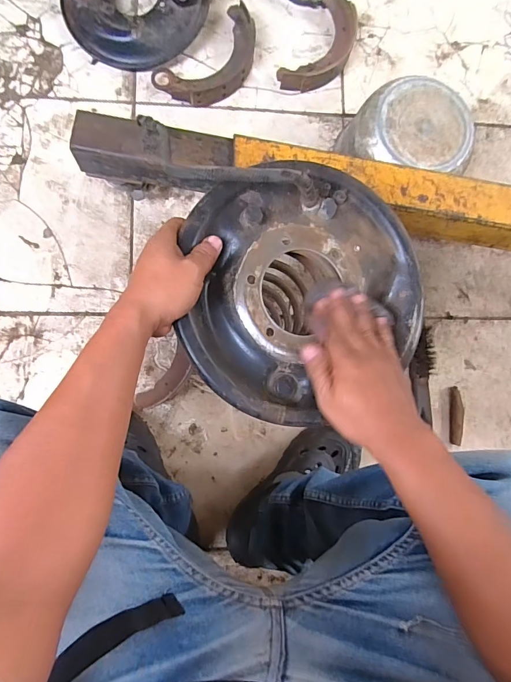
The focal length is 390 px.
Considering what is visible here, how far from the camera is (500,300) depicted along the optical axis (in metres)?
0.785

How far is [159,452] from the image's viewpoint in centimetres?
65.0

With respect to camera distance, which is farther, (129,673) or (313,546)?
(313,546)

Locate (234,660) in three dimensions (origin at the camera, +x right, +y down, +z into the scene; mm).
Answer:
(-17, 260, 306)

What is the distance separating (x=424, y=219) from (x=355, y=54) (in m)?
0.425

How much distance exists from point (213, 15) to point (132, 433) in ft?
2.598

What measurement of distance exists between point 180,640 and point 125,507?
0.374 feet

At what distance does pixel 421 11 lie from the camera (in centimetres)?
84.1

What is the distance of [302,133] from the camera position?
775 millimetres

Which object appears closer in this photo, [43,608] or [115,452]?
[43,608]

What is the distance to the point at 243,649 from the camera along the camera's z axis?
0.311m

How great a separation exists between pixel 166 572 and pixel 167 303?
0.230 meters

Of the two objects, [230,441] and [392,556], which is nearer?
[392,556]

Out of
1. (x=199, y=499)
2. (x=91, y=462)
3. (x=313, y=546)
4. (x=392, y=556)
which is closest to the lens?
(x=91, y=462)

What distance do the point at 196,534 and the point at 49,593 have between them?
45.7cm

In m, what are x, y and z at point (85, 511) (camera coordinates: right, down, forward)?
(-0.112, 0.112, 0.249)

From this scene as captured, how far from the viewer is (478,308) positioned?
77.7cm

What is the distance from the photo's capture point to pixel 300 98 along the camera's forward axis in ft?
2.556

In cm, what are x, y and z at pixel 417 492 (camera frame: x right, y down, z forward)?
(13.1, 12.3, 31.8)

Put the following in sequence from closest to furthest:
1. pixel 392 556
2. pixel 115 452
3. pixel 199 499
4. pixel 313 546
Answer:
pixel 115 452
pixel 392 556
pixel 313 546
pixel 199 499

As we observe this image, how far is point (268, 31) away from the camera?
0.798 m

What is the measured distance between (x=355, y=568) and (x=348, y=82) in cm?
84.3

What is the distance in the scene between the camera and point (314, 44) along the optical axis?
801 millimetres
